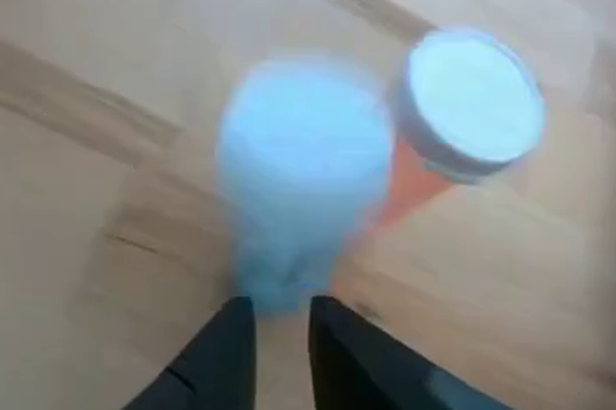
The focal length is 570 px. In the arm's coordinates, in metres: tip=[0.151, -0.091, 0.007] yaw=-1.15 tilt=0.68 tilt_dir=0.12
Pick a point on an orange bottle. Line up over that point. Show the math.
Orange bottle: pixel (463, 112)
Where the gripper would land: (257, 338)
Offset right in the picture ≈ 0.018 m
Offset up in the picture ≈ 0.031 m
Picture right, in the arm's axes = (cos(yaw), sin(yaw)) = (cos(-1.15), sin(-1.15)) = (0.408, -0.913)
Picture up, in the arm's axes = (-sin(yaw), cos(yaw)) = (0.913, 0.408)
Move = offset right × picture right + offset up × picture up = 0.018 × (0.408, -0.913) + 0.031 × (0.913, 0.408) = (0.036, -0.004) m
New position = tip + move = (0.151, -0.091) + (0.036, -0.004) = (0.187, -0.095) m
Distance to move = √(0.036² + (-0.004)²) = 0.036 m
Lined up already (within 0.02 m)? 0.036 ≥ 0.02, so no
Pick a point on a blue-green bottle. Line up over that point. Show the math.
Blue-green bottle: pixel (294, 164)
Where the gripper would land: (257, 338)
Offset right in the picture ≈ -0.010 m (measured parallel to the ground, though from here the point appears right of the landing spot)
Offset up in the picture ≈ 0.020 m
Picture right, in the arm's axes = (cos(yaw), sin(yaw)) = (cos(-1.15), sin(-1.15)) = (0.408, -0.913)
Picture up, in the arm's axes = (-sin(yaw), cos(yaw)) = (0.913, 0.408)
Move = offset right × picture right + offset up × picture up = -0.010 × (0.408, -0.913) + 0.020 × (0.913, 0.408) = (0.014, 0.017) m
New position = tip + move = (0.151, -0.091) + (0.014, 0.017) = (0.165, -0.074) m
Distance to move = √(0.014² + 0.017²) = 0.022 m
Lined up already (within 0.02 m)? 0.022 ≥ 0.02, so no
